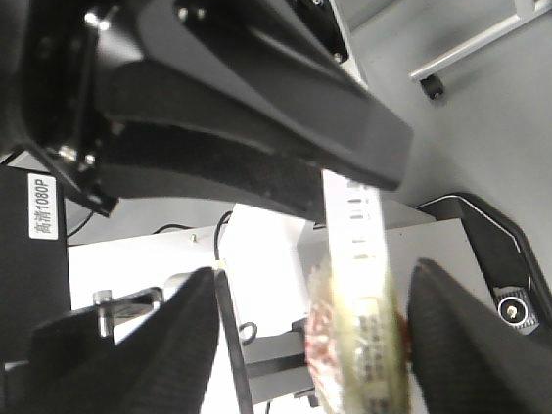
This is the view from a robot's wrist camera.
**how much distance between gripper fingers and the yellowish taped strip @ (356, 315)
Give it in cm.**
1.5 centimetres

